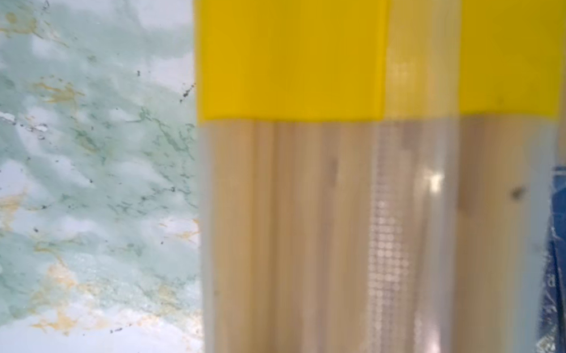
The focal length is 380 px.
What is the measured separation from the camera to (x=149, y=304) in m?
0.20

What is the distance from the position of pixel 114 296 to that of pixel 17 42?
0.397 ft

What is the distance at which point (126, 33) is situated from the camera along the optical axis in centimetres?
19.4

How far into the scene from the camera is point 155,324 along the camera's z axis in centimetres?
19.7

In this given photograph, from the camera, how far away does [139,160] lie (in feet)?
0.64

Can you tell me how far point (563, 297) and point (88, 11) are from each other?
0.788 ft

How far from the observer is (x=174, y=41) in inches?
7.55

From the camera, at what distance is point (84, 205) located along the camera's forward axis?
0.20 m

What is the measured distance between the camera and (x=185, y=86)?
0.629 ft

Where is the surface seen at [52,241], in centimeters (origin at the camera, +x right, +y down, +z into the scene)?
(-11.0, 3.1, 20.1)

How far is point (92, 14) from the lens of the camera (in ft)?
0.64

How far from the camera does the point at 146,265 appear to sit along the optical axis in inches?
7.74

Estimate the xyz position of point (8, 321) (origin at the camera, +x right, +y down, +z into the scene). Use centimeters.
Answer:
(-13.4, 6.9, 20.5)

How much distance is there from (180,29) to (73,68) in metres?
0.05

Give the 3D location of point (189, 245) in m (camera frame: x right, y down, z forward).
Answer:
(-0.044, 0.033, 0.194)

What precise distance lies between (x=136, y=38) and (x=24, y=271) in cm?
12.1
